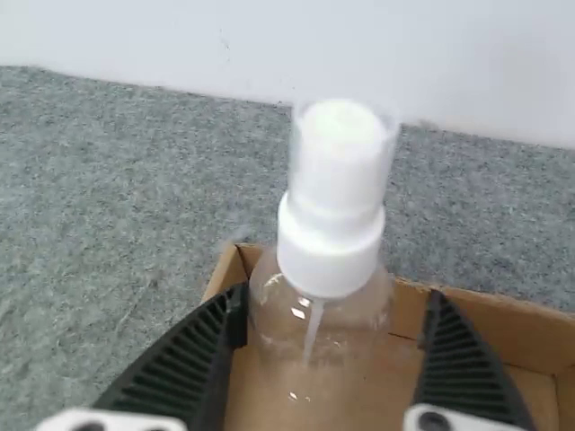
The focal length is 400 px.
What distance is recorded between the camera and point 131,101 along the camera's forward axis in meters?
0.395

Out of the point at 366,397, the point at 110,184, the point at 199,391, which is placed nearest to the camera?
the point at 199,391

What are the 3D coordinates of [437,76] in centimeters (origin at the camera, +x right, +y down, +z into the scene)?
(12.5, -12.4, 36.0)

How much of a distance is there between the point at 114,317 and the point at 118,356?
2.6cm

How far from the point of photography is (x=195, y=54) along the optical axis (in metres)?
0.381

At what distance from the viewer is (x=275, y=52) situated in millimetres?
365

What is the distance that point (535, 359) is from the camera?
0.767ft

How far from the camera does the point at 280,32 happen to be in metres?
0.350

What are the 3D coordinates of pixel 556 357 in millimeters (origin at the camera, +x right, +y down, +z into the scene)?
(146, 79, 227)

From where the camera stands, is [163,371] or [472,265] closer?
[163,371]

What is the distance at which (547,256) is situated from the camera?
303 mm

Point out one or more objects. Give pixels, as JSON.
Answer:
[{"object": "clear bottle", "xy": [314, 338]}]

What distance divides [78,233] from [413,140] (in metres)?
0.291

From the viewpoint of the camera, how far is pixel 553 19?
0.308 metres

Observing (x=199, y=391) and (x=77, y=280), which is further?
(x=77, y=280)

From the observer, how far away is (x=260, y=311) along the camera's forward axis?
12.3 centimetres

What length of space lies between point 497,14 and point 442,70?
0.057 m

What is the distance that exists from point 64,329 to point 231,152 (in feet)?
0.616
